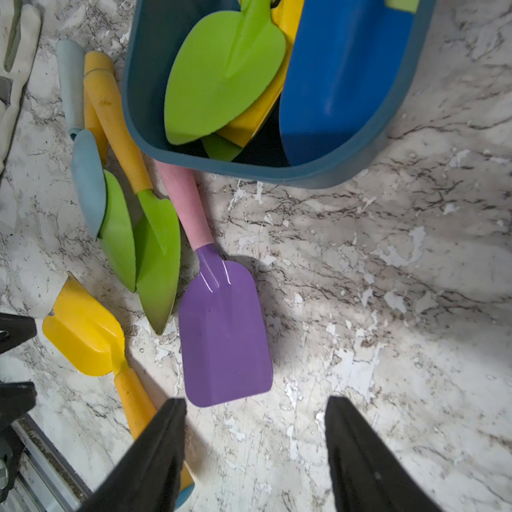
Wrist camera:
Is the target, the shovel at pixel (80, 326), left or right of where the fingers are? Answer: That's left.
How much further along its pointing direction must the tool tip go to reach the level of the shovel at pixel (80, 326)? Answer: 15.2cm in the pointing direction.
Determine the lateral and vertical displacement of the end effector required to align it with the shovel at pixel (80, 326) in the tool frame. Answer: Shift 16.2cm to the left and 9.1cm down.
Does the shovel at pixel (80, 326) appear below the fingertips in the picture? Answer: No.
